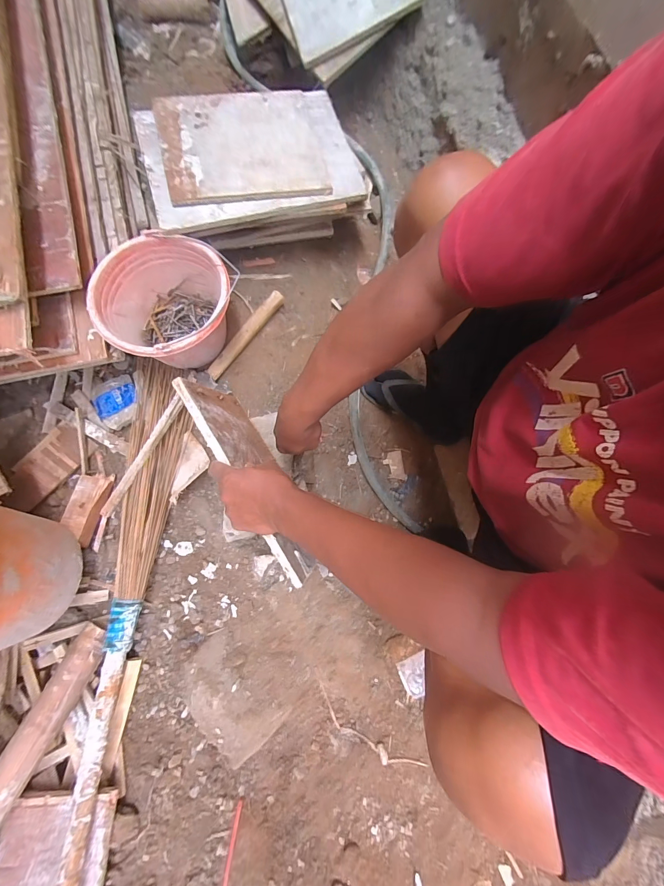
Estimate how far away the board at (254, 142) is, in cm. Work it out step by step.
Edge pixels: (162, 158), (323, 145)
Real span ~ 32.6 cm
Span in pixels = sqrt((323 - 162)**2 + (158 - 145)**2) = 162 px
Focal length ~ 340 px
Distance = focal length * real span / span in pixels = 340 * 32.6 / 162 = 68.4 cm
